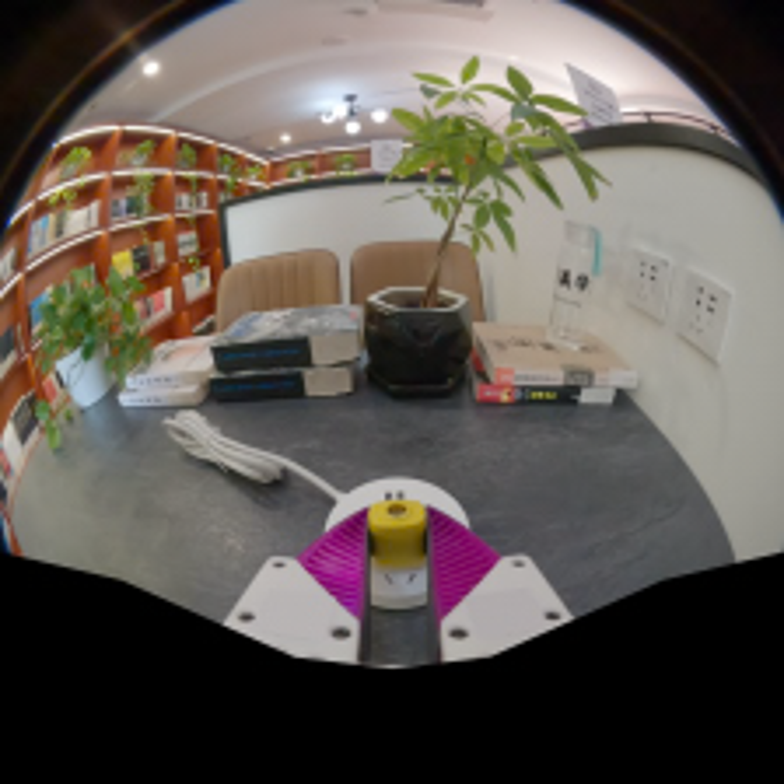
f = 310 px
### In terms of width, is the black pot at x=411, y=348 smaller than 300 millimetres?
Yes.

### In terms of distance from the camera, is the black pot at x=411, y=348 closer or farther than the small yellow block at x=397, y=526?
farther

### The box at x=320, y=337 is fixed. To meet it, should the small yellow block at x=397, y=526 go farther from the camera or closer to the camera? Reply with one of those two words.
farther

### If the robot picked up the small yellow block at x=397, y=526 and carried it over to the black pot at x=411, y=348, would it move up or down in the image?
up

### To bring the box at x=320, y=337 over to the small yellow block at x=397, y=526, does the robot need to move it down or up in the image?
down

